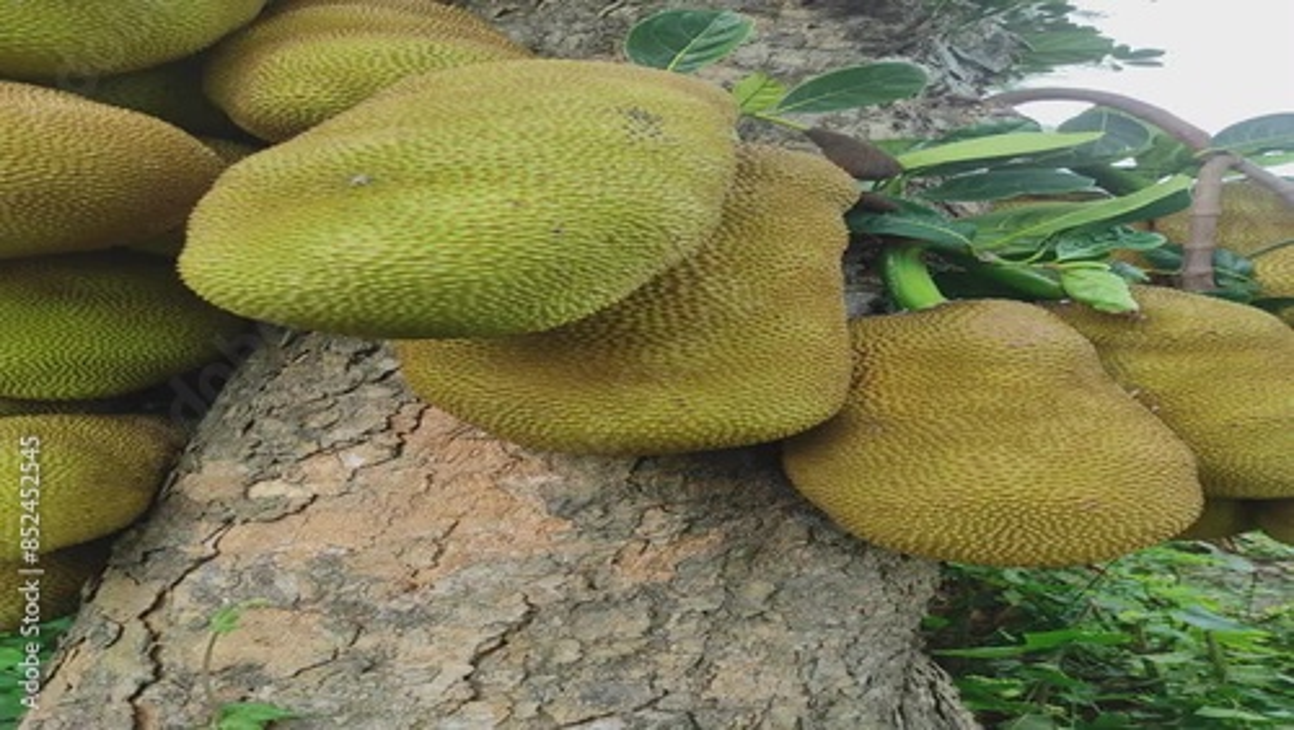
Between the green leaf seen at 1075,213 and the large jackfruit seen at 469,200, which is nearer the lens?
Answer:
The large jackfruit.
Sanity check: how long is the large jackfruit seen at 469,200 really? Report lengths in cm. Round it.
Answer:
34 cm.
